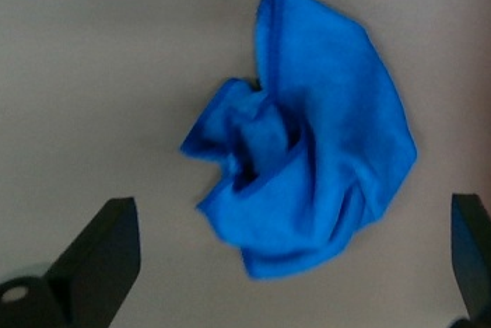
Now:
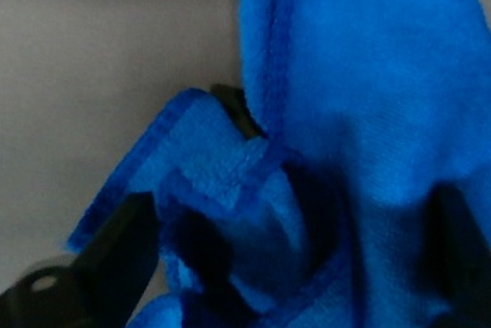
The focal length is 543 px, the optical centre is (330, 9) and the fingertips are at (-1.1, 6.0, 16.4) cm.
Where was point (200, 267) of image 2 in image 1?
[240, 158]
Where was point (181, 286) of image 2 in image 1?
[231, 174]
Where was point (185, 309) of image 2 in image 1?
[234, 181]
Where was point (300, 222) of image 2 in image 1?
[283, 128]
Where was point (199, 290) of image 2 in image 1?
[240, 172]
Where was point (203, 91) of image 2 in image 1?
[239, 79]
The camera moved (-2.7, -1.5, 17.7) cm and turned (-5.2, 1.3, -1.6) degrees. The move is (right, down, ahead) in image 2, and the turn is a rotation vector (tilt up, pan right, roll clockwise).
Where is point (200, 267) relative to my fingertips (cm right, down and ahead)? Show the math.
Same point in image 1: (240, 158)
Lens distortion: small
With the camera's turn undone = (240, 158) rotated by (5.2, -1.3, 1.6) degrees = (226, 104)
Shift in y = 104 − 267 = -163 px
Pixels from centre = 104 − 9 = 95 px
Depth = (focal length × move down − pixels from centre × move ahead) ÷ shift = (543 × (-1.5) − 95 × 17.7) ÷ (-163) = (-814.5 − 1681.5) ÷ (-163) = -2496 ÷ (-163) = 15.3 cm
Right of the camera = (x − centre x) × depth ÷ focal length = (200 − 330) × 15.3 ÷ 543 = -3.7 cm
Down from the camera = (y − centre y) × depth ÷ focal length = (267 − 9) × 15.3 ÷ 543 = 7.3 cm
From the fingertips = (right, down, depth) − fingertips = (-3.7, 7.3, 15.3) − (-1.1, 6.0, 16.4) = (-2.6, 1.3, -1.1) cm
Between the fingers? maybe
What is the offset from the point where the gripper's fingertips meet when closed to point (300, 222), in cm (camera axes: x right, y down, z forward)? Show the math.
Same point in image 1: (283, 128)
Lens distortion: small
With the camera's turn undone = (283, 128) rotated by (5.2, -1.3, 1.6) degrees = (269, 76)
Shift in y = 76 − 222 = -146 px
Pixels from centre = 76 − 9 = 67 px
Depth = (focal length × move down − pixels from centre × move ahead) ÷ shift = (543 × (-1.5) − 67 × 17.7) ÷ (-146) = (-814.5 − 1185.9) ÷ (-146) = -2000.4 ÷ (-146) = 13.7 cm
Right of the camera = (x − centre x) × depth ÷ focal length = (300 − 330) × 13.7 ÷ 543 = -0.8 cm
Down from the camera = (y − centre y) × depth ÷ focal length = (222 − 9) × 13.7 ÷ 543 = 5.4 cm
From the fingertips = (right, down, depth) − fingertips = (-0.8, 5.4, 13.7) − (-1.1, 6.0, 16.4) = (0.3, -0.6, -2.7) cm
Between the fingers? maybe
